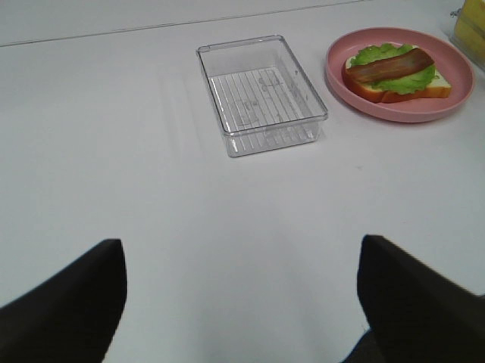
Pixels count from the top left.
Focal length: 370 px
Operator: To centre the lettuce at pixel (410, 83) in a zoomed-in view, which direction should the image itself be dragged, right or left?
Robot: Left.
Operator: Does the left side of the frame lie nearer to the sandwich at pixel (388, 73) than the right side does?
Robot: No.
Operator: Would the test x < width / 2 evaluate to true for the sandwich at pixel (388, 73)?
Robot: No.
